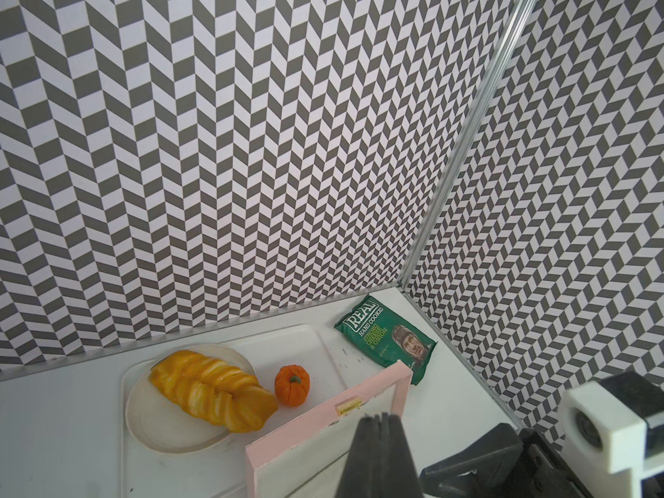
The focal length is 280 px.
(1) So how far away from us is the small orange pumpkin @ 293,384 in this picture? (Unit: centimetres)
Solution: 53.9 cm.
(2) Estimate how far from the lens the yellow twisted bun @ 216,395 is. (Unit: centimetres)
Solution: 47.6 cm.
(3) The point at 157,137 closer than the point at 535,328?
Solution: Yep.
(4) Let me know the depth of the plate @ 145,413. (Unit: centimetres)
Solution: 49.8 cm.
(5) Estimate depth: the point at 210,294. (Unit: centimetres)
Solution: 65.1 cm.
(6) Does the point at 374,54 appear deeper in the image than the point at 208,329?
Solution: Nope.
